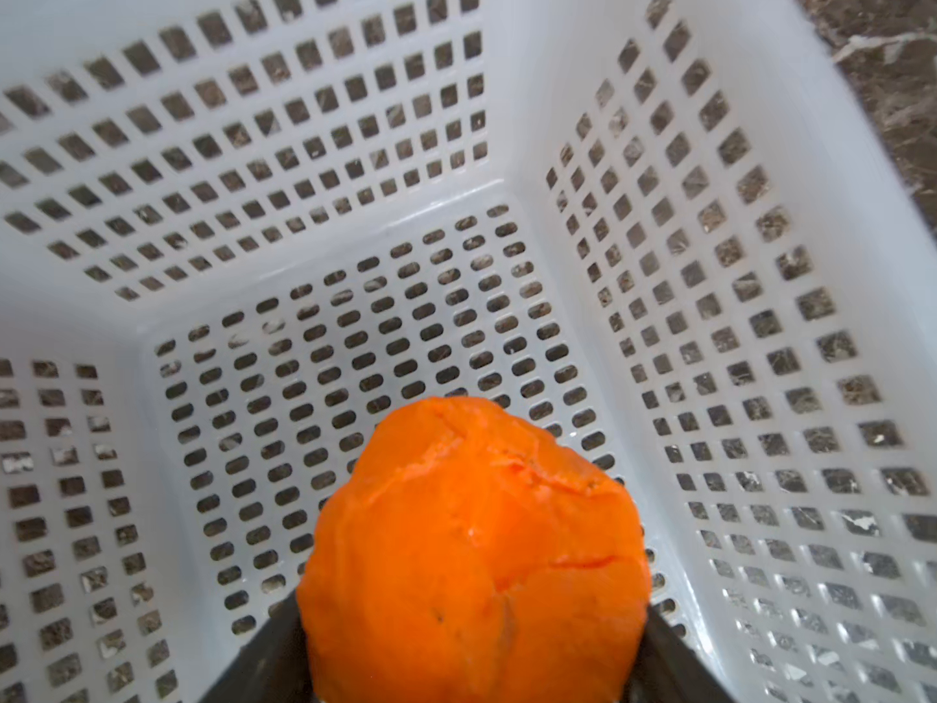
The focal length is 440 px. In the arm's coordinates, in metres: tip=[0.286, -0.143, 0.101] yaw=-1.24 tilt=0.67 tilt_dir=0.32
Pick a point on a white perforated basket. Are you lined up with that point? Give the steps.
White perforated basket: at (521, 76)
Going straight down, the gripper lands at: (464, 608)
Gap right in the picture ~ 0.021 m
Gap up in the picture ~ 0.149 m
Picture right, in the arm's axes = (cos(yaw), sin(yaw)) = (cos(-1.24), sin(-1.24)) = (0.325, -0.946)
Picture up, in the arm's axes = (-sin(yaw), cos(yaw)) = (0.946, 0.325)
Move = gap right * picture right + gap up * picture up = 0.021 * (0.325, -0.946) + 0.149 * (0.946, 0.325) = (0.148, 0.029) m
New position = tip + move = (0.286, -0.143) + (0.148, 0.029) = (0.434, -0.114) m
Distance to move = sqrt(0.148**2 + 0.029**2) = 0.151 m
Lined up (within 0.02 m)? 0.151 >= 0.02, so no
